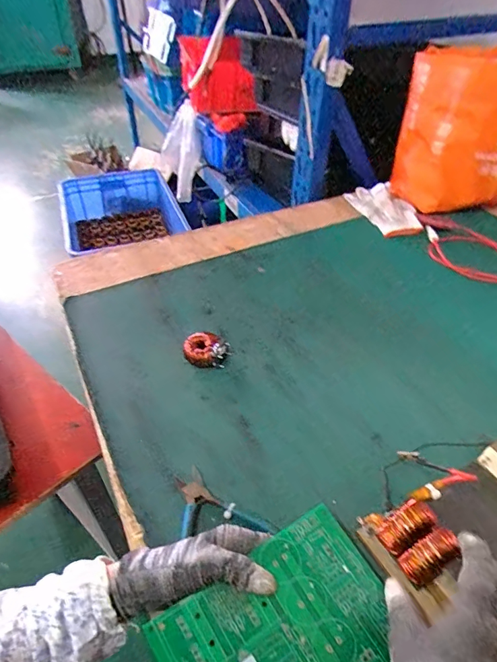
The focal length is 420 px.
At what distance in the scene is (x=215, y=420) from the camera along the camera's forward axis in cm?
51.9

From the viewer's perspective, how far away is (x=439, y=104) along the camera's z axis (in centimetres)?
86.6

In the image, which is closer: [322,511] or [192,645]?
[192,645]

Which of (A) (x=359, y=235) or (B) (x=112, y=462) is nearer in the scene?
(B) (x=112, y=462)

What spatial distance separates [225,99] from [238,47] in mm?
231

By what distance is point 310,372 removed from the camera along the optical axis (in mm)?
596

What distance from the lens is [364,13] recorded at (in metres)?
0.98

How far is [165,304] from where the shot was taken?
69.0cm

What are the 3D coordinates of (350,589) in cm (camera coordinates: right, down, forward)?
(8.7, 22.1, 34.3)

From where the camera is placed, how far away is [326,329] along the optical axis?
0.65m

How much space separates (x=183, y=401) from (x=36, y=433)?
219 millimetres

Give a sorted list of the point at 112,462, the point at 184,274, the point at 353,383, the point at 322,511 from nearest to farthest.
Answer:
1. the point at 322,511
2. the point at 112,462
3. the point at 353,383
4. the point at 184,274

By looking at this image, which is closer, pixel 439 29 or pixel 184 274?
pixel 184 274

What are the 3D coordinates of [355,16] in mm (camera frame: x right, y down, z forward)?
(219, -643, 972)

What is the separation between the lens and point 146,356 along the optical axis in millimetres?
604

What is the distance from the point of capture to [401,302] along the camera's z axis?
0.70 metres

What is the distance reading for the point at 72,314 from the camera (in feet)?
2.19

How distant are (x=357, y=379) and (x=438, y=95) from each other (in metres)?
0.60

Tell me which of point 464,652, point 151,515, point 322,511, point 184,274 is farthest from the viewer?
point 184,274

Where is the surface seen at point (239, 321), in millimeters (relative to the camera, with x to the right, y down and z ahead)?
(-15, -11, 651)

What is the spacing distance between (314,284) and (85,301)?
0.38m

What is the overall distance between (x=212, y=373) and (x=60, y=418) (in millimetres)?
221

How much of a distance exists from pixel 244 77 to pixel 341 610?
1422mm
